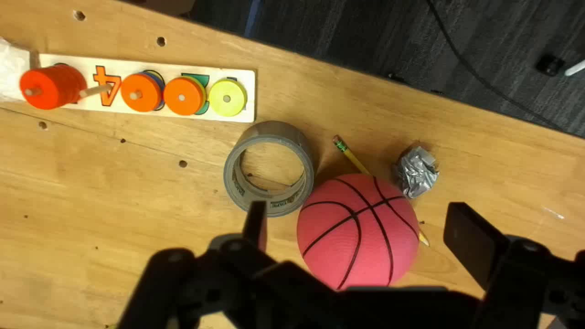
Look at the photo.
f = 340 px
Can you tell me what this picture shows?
A robot gripper hovers over a wooden table holding a small basketball, a roll of tape, a pencil, a crumpled piece of foil and a toy with colourful rings on pegs.
Calculate the distance from the ball at (358, 232) to the spot at (322, 303). Answer in centimeters. Tell me briefly.
About 20.7 centimeters.
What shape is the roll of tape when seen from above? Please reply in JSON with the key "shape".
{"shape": "ring"}
What's the range from the camera to the spot at (47, 202) (centimeters)? Tell me briefly.
41.3 centimeters or so.
What's the as-the-crow-flies distance from the spot at (470, 254) to the peg board at (160, 87) (centimeters)? Tell me briefly.
Approximately 29.5 centimeters.
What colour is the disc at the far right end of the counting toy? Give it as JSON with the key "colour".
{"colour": "yellow"}
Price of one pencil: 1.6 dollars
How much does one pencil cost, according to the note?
1.6 dollars
Checking: how far is the peg board at (160, 87) from my camera right now (centimeters)? Tell me briefly.
That's 32.3 centimeters.
